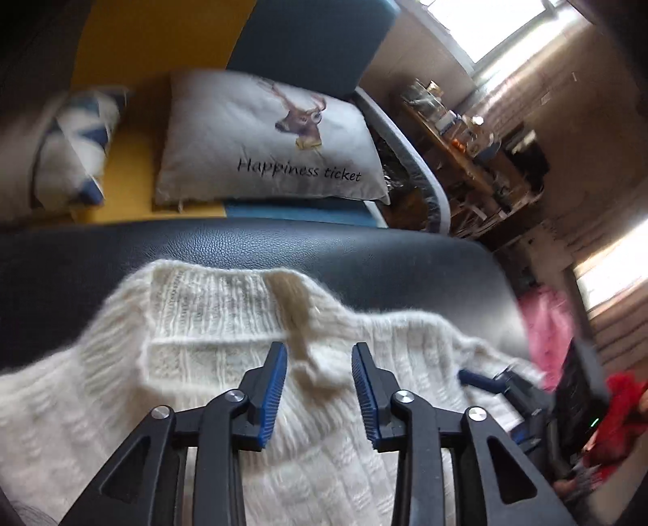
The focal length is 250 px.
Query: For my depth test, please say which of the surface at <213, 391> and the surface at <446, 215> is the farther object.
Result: The surface at <446, 215>.
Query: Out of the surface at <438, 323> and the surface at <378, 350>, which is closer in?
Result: The surface at <378, 350>.
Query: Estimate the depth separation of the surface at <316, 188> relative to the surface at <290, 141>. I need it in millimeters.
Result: 84 mm.
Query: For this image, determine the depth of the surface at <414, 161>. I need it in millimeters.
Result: 516 mm.
